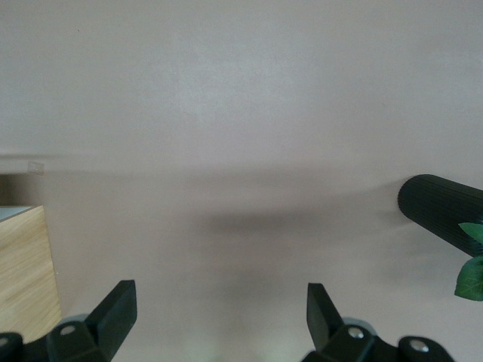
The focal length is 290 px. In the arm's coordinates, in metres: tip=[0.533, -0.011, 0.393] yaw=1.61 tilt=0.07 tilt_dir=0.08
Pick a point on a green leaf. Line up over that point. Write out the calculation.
Green leaf: pixel (470, 278)
Spot straight below the gripper: (234, 175)
Error right in the picture ≈ 0.283 m
Error up in the picture ≈ -0.091 m
Picture right, in the arm's axes = (cos(yaw), sin(yaw)) = (cos(1.61), sin(1.61)) = (-0.039, 0.999)
Picture up, in the arm's axes = (-sin(yaw), cos(yaw)) = (-0.999, -0.039)
Move = error right × picture right + error up × picture up = 0.283 × (-0.039, 0.999) + (-0.091) × (-0.999, -0.039) = (0.080, 0.286) m
Target = tip + move = (0.533, -0.011) + (0.080, 0.286) = (0.613, 0.275) m
Length of the move = √(0.080² + 0.286²) = 0.297 m
Lined up before the move (within 0.02 m)? 0.297 ≥ 0.02, so no
